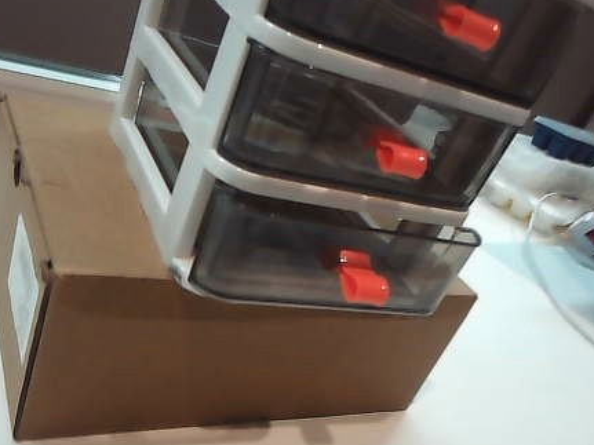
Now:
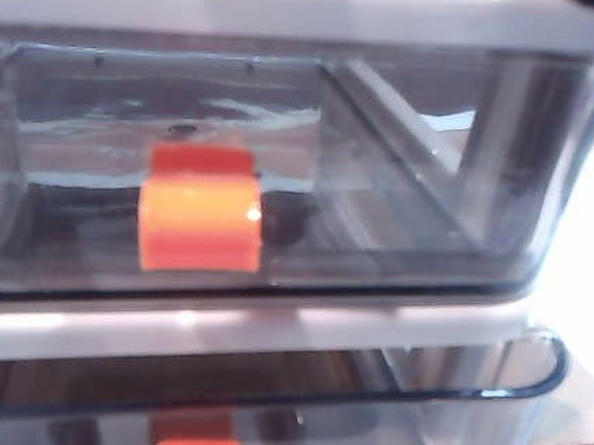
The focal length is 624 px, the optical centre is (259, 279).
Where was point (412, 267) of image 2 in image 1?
[433, 191]
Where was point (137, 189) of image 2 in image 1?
[363, 142]
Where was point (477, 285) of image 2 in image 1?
[451, 203]
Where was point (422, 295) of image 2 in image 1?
[433, 204]
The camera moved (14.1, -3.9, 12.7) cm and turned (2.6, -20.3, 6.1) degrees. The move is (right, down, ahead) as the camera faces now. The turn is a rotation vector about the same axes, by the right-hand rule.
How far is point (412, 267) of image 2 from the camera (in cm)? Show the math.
In image 1: (433, 191)
Lens distortion: small
With the camera's turn undone = (433, 191) rotated by (-2.6, 20.3, -6.1) degrees = (696, 172)
Shift in x = 696 - 412 = 284 px
Pixels from centre = 696 - 259 = 437 px
Depth = (focal length * move right - pixels from centre * move ahead) / shift = (624 * 14.1 - 437 * 12.7) / 284 = (8798.4 - 5549.9) / 284 = 3248.5 / 284 = 11.4 cm
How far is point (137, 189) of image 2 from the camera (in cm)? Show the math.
In image 1: (363, 142)
Lens distortion: small
With the camera's turn undone = (363, 142) rotated by (-2.6, 20.3, -6.1) degrees = (596, 132)
Shift in x = 596 - 137 = 459 px
Pixels from centre = 596 - 259 = 337 px
Depth = (focal length * move right - pixels from centre * move ahead) / shift = (624 * 14.1 - 337 * 12.7) / 459 = (8798.4 - 4279.9) / 459 = 4518.5 / 459 = 9.8 cm
